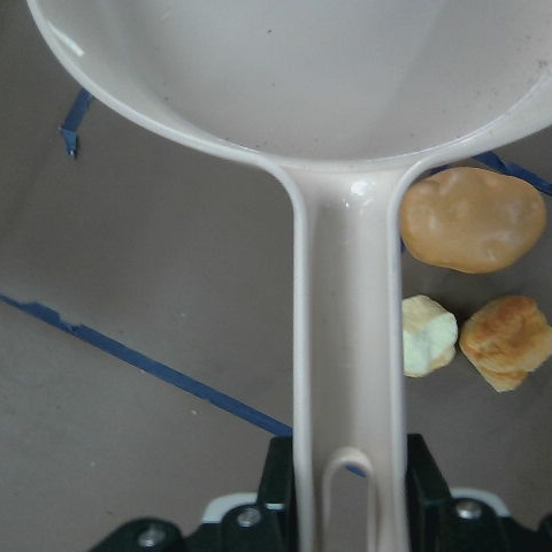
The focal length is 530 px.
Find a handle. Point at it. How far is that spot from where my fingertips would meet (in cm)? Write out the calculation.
Where the fingertips would meet: pixel (344, 468), depth ≈ 16.0 cm
Handle: pixel (350, 408), depth ≈ 14.6 cm
Ahead = object depth − fingertip depth = 14.6 − 16.0 = -1.4 cm
Right of the fingertips ≈ 0.1 cm
Down from the fingertips ≈ -2.1 cm
Distance = √(ahead² + right² + down²) = √((-1.4)² + 0.1² + (-2.1)²) = 2.5 cm
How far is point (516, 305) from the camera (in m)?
0.348
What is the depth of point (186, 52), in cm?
21.3
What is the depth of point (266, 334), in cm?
37.7
